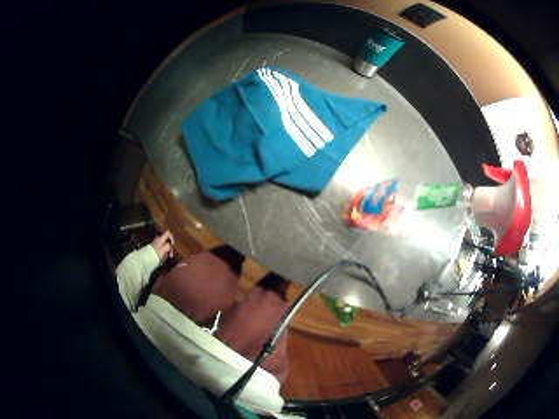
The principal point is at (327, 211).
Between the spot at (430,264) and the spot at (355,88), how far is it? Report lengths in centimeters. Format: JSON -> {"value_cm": 60.4}
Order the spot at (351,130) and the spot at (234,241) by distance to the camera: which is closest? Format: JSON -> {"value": "spot at (234,241)"}
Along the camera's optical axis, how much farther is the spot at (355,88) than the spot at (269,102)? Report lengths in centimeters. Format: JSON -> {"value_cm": 7.7}
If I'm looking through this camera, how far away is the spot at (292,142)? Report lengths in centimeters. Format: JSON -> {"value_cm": 26.3}
